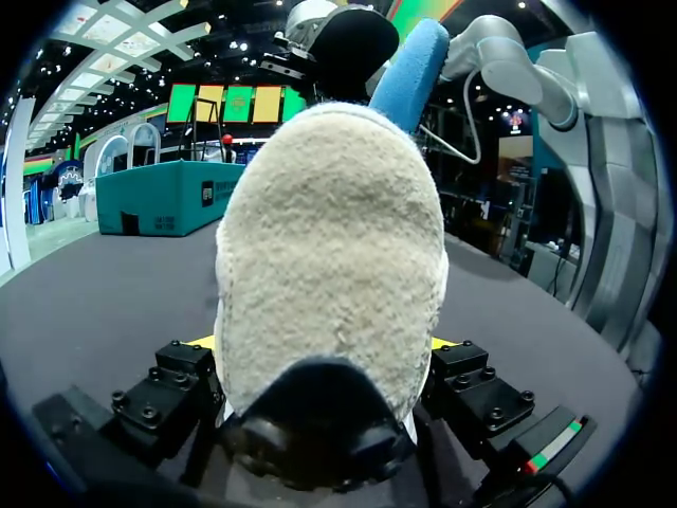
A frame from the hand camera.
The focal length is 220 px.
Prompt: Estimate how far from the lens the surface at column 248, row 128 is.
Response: 515.3 cm

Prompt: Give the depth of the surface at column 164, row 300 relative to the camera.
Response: 16.3 cm

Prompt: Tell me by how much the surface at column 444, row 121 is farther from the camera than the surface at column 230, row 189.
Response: 140.2 cm

